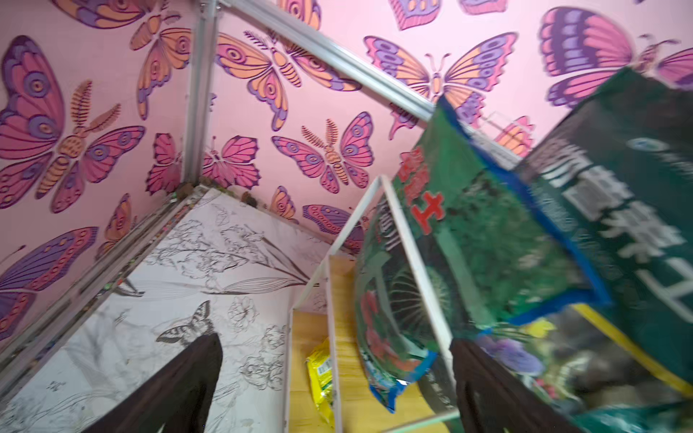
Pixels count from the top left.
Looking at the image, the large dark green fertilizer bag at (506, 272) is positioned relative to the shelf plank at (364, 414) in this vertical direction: up.
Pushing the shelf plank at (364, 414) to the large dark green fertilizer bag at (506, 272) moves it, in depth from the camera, closer
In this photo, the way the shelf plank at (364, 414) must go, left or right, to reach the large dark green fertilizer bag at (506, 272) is right.
